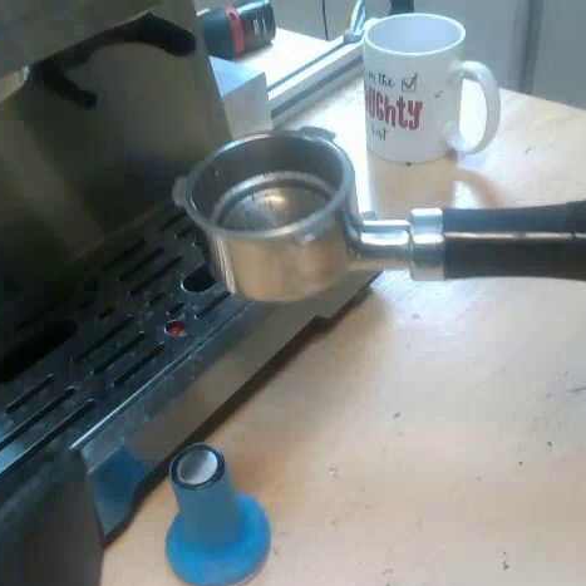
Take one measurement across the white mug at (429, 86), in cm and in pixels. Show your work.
Actual span ≈ 10.2 cm
Edge pixels: (366, 89), (496, 83)
Span in pixels = √((496 - 366)² + (89 - 83)²) = 130 px
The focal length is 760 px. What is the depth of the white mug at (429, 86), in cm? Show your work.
Depth = focal length · actual span / span in pixels = 760 · 10.2 / 130 = 59.6 cm
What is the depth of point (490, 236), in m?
0.267
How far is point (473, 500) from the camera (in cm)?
39.2
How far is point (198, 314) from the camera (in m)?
0.423
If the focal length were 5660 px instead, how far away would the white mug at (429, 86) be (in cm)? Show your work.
Depth = focal length · actual span / span in pixels = 5660 · 10.2 / 130 = 444.1 cm
